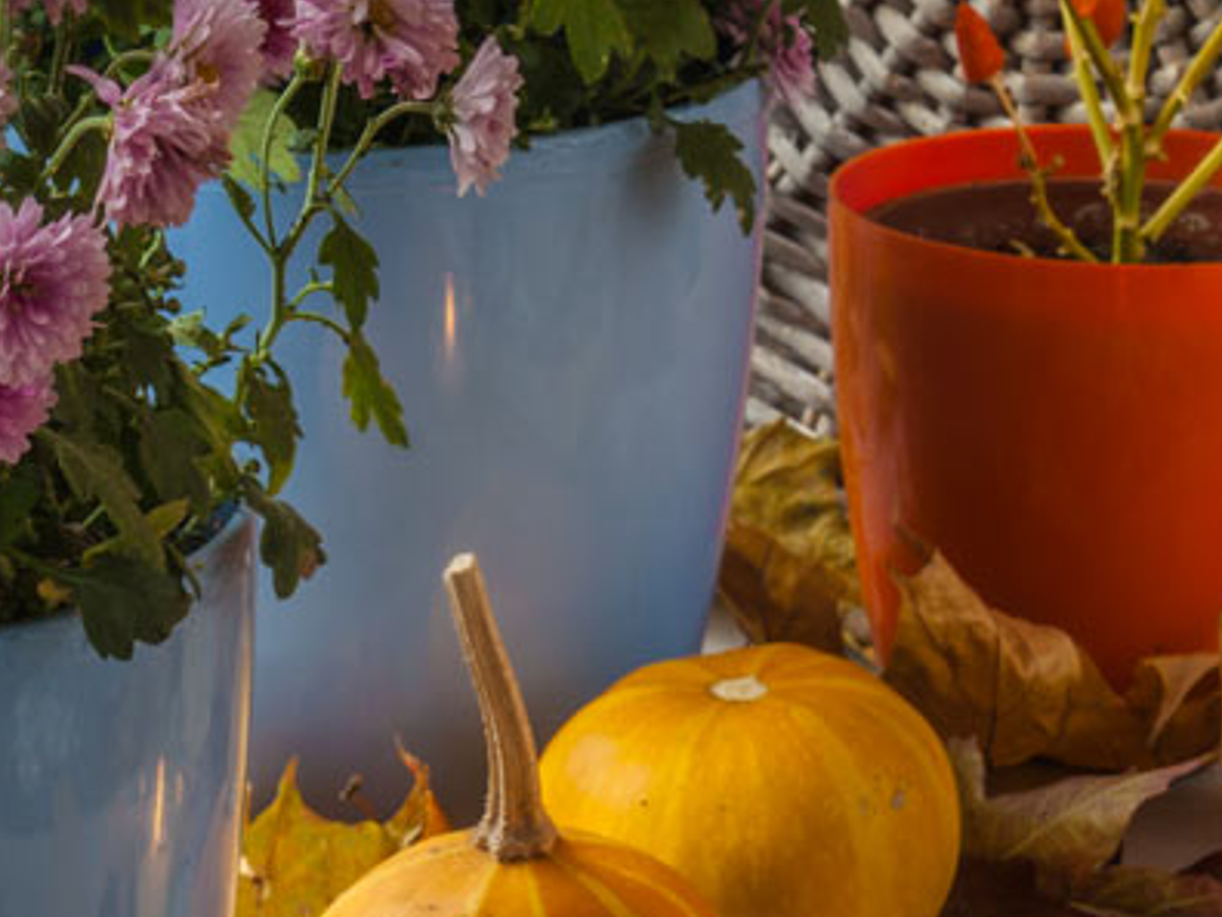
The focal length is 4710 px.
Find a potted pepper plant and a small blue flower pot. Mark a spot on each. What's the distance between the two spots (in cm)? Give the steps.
Potted pepper plant: pixel (1143, 239), depth: about 106.1 cm
Small blue flower pot: pixel (510, 443), depth: about 96.6 cm
Offset across the image: about 14.8 cm
Depth offset = 106.1 - 96.6 = 9.5 cm
Straight-line distance = sqrt(offset across the image^2 + depth offset^2) = sqrt(14.8^2 + 9.5^2) = 17.6 cm
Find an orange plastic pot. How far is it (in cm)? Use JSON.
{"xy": [1112, 406], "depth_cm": 103.0}
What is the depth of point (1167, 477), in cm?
103.6
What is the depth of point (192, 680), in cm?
75.2
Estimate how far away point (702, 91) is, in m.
0.98
